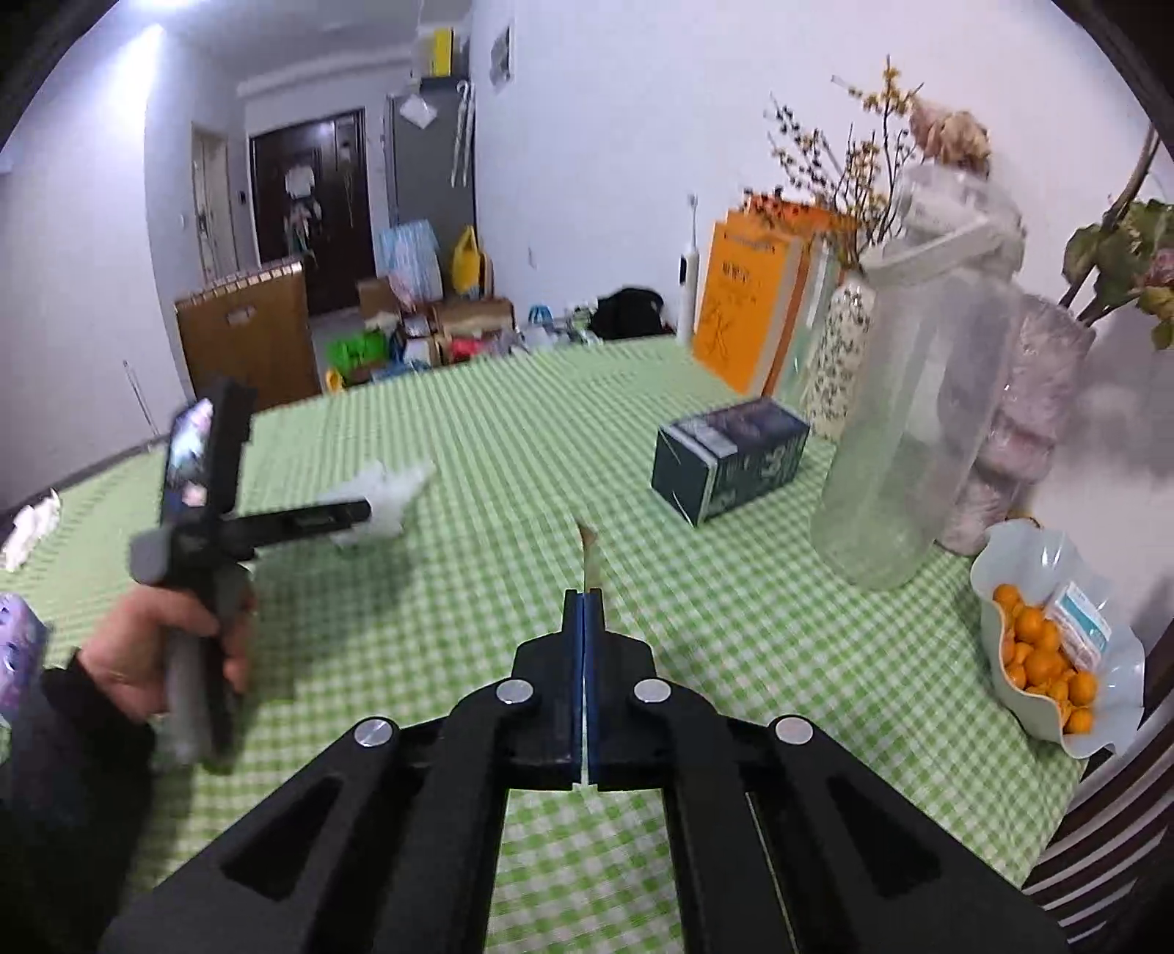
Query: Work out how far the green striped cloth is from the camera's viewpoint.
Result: roughly 43.0 centimeters
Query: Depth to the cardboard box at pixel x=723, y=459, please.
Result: roughly 31.0 centimeters
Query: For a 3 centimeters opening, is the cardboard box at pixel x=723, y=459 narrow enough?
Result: no
